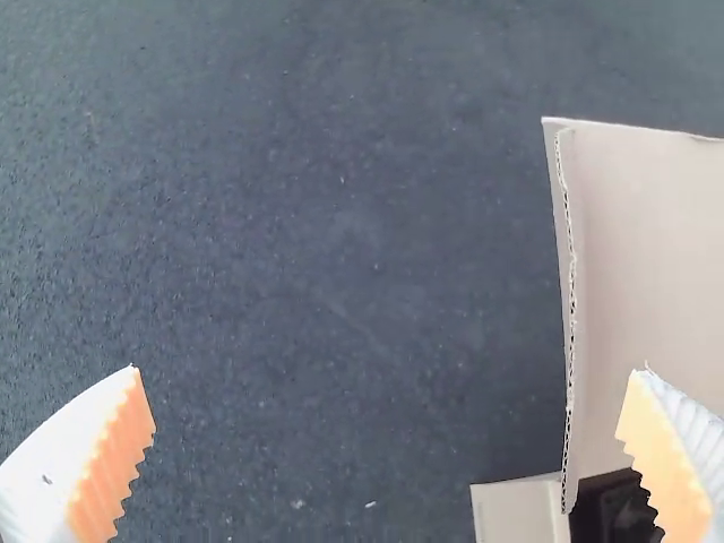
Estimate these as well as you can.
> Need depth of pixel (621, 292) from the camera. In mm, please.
Approximately 202 millimetres.
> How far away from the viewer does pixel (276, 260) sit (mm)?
Approximately 293 millimetres.
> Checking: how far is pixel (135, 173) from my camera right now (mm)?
Approximately 292 millimetres.
